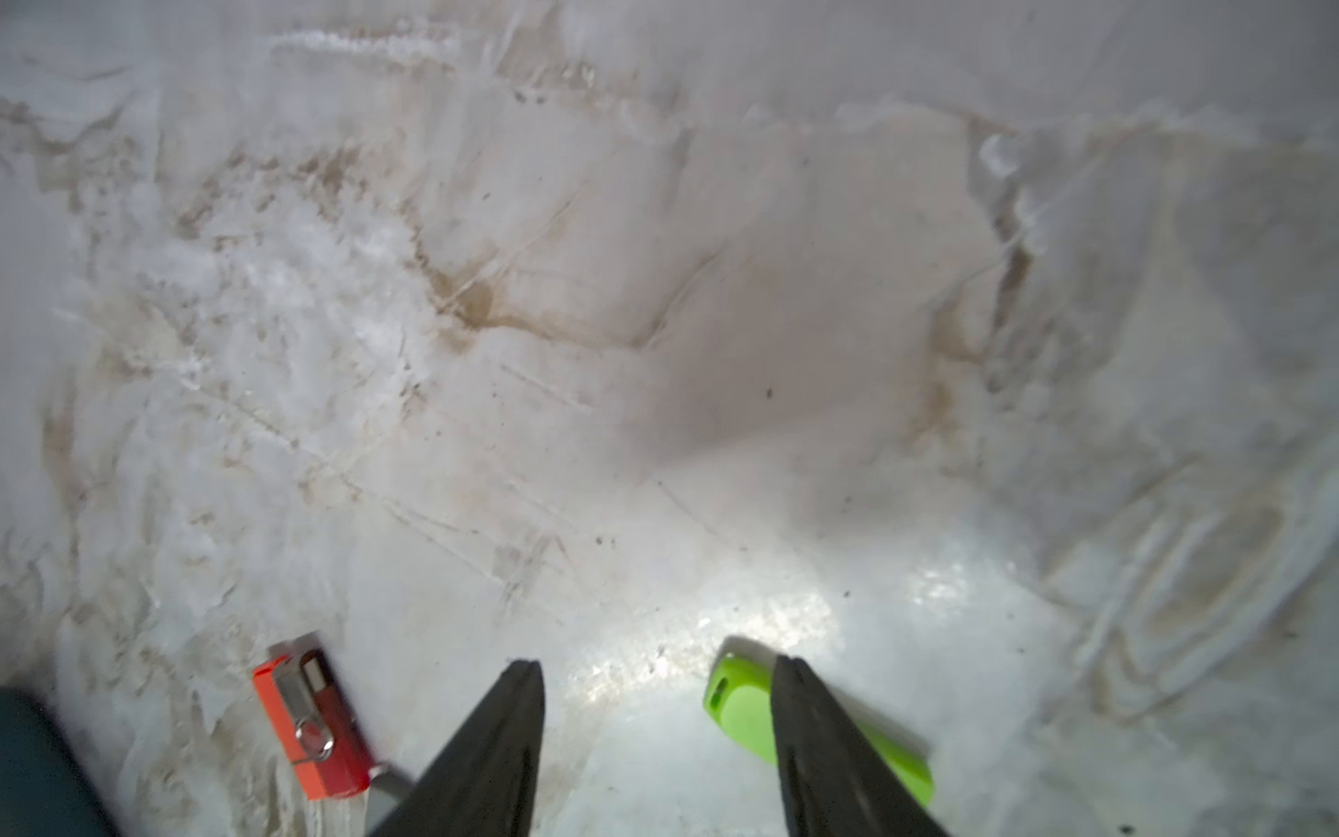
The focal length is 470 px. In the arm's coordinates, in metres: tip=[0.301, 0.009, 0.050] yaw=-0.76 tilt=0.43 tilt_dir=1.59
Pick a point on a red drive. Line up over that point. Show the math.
Red drive: at (304, 704)
Where the gripper would land: (706, 586)
Error right in the picture ≈ -0.152 m
Error up in the picture ≈ -0.065 m
Picture right, in the arm's axes = (cos(yaw), sin(yaw)) = (cos(-0.76), sin(-0.76)) = (0.725, -0.689)
Picture up, in the arm's axes = (-sin(yaw), cos(yaw)) = (0.689, 0.725)
Move = error right × picture right + error up × picture up = -0.152 × (0.725, -0.689) + (-0.065) × (0.689, 0.725) = (-0.155, 0.058) m
Target = tip + move = (0.301, 0.009) + (-0.155, 0.058) = (0.146, 0.067) m
Length of the move = √((-0.155)² + 0.058²) = 0.165 m
Lined up before moving (within 0.02 m)? 0.165 ≥ 0.02, so no
